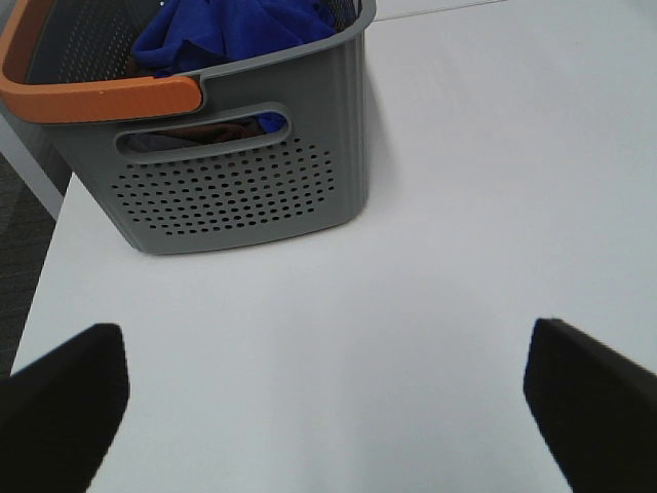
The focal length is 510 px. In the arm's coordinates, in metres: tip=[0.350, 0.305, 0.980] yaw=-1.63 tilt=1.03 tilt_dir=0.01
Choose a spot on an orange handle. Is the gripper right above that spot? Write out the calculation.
Orange handle: pixel (98, 98)
Spot straight below the gripper: below the image
Gap right in the image ≈ -0.147 m
Gap up in the image ≈ 0.204 m
Image right, in the arm's axes = (cos(yaw), sin(yaw)) = (cos(-1.63), sin(-1.63)) = (-0.059, -0.998)
Image up, in the arm's axes = (-sin(yaw), cos(yaw)) = (0.998, -0.059)
Move = gap right · image right + gap up · image up = -0.147 · (-0.059, -0.998) + 0.204 · (0.998, -0.059) = (0.212, 0.135) m
Goal = tip + move = (0.350, 0.305) + (0.212, 0.135) = (0.562, 0.440) m
Distance to move = √(0.212² + 0.135²) = 0.251 m
Lined up (within 0.02 m)? 0.251 ≥ 0.02, so no
